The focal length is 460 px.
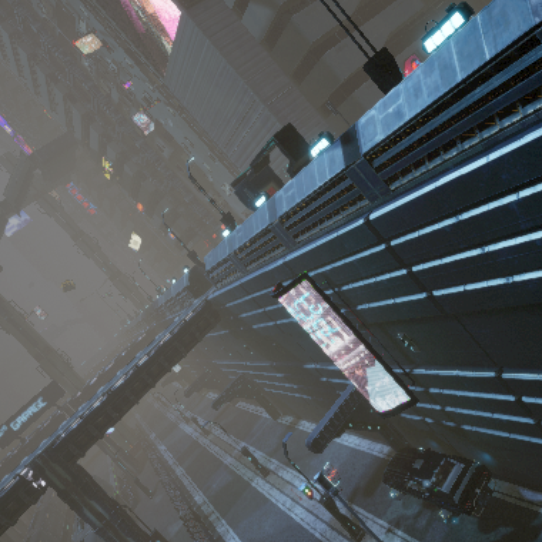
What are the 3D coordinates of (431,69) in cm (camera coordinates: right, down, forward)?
(330, -416, 919)

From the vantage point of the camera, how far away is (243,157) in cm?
3720

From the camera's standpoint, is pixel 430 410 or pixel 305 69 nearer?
pixel 430 410

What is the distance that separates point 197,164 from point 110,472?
48.1 m

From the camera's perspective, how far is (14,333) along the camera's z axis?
6090 cm

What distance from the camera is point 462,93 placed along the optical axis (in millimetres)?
8775

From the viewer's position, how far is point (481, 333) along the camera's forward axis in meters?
12.9

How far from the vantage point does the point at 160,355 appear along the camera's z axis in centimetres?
2862

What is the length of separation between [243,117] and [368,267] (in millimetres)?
22812

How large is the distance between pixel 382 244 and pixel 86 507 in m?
24.9

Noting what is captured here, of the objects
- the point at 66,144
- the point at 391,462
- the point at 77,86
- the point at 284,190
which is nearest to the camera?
the point at 284,190

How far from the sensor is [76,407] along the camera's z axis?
53549 mm

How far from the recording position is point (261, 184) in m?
22.4

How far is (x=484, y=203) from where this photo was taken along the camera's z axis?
9.70 metres

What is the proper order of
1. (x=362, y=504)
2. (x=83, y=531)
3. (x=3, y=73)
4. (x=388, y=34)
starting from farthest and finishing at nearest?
(x=3, y=73) → (x=83, y=531) → (x=388, y=34) → (x=362, y=504)

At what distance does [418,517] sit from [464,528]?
2373 millimetres

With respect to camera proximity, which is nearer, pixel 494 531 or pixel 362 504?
pixel 494 531

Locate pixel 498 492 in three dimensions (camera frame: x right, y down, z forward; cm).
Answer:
(867, 840, 1774)

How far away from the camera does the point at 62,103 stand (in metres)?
54.8

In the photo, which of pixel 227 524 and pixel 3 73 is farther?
pixel 3 73

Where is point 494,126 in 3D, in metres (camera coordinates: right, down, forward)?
(4.29, -2.80, 8.63)

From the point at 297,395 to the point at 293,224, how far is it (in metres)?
17.3

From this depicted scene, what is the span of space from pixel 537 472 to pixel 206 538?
2220cm
